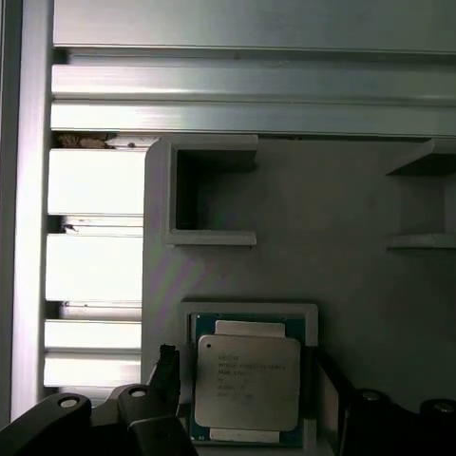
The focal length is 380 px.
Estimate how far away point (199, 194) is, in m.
0.168
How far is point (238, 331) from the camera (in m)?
0.154
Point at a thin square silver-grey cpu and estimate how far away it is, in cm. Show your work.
Pixel: (248, 375)
Edges: (196, 380), (300, 385)
Span in pixels = √((300 − 196)² + (385 − 380)²) = 104 px
Actual span ≈ 4.2 cm
Depth = focal length × actual span ÷ span in pixels = 380 × 4.2 ÷ 104 = 15.3 cm
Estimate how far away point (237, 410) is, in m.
0.151
